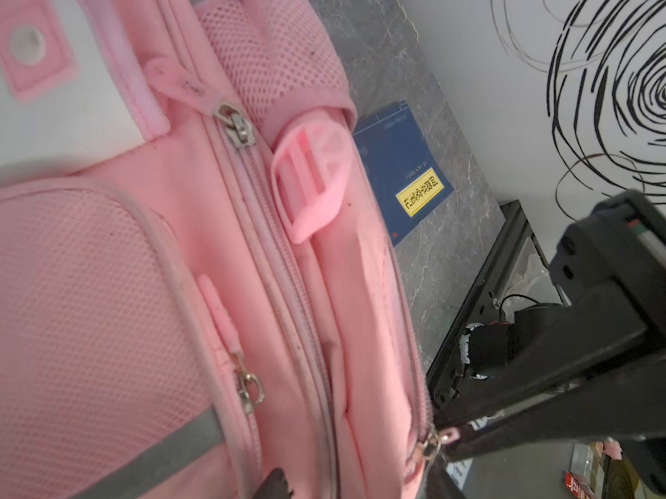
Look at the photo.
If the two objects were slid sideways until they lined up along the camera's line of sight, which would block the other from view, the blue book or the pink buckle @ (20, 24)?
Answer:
the pink buckle
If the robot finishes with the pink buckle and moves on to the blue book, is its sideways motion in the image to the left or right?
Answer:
right
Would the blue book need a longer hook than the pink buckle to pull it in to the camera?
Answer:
yes
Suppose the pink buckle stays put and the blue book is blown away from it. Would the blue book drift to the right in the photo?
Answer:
yes
